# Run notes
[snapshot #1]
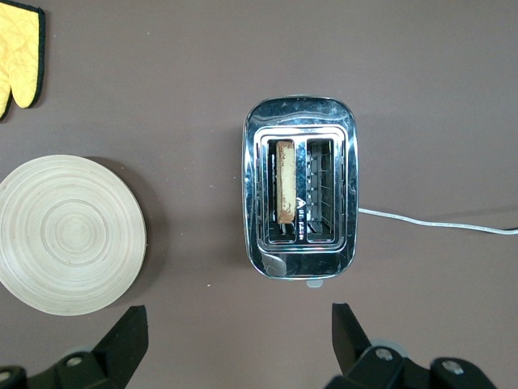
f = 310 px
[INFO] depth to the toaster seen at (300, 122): 406mm
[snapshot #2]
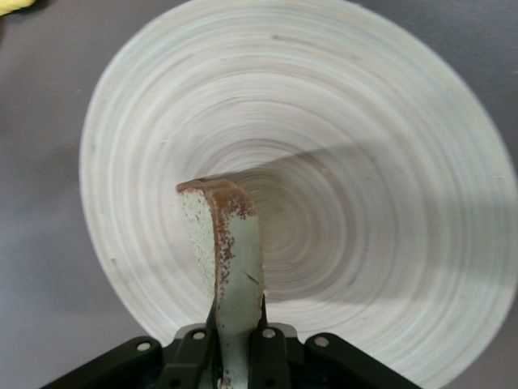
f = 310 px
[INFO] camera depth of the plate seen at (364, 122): 195mm
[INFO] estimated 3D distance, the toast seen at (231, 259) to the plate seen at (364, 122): 129mm
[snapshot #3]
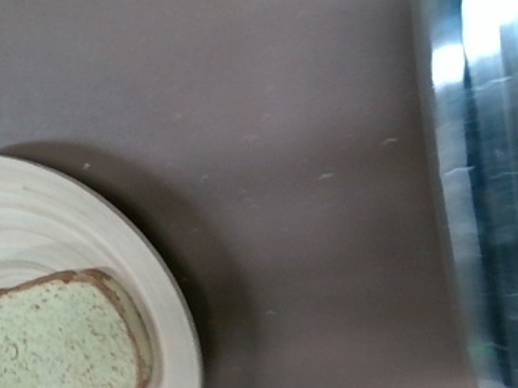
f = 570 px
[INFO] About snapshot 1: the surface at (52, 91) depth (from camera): 593mm
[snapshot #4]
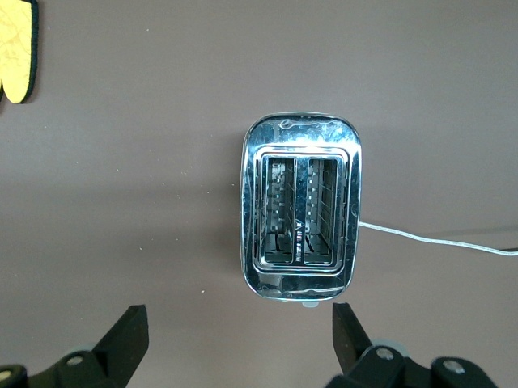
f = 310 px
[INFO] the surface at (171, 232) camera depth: 594mm
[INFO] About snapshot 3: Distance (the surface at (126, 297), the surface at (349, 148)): 198mm
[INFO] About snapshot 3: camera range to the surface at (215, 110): 400mm
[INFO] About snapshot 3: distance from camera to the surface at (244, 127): 397mm
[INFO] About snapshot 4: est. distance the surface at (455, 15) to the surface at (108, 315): 843mm
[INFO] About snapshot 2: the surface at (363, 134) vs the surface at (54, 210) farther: the surface at (54, 210)
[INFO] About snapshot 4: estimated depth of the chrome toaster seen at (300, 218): 403mm
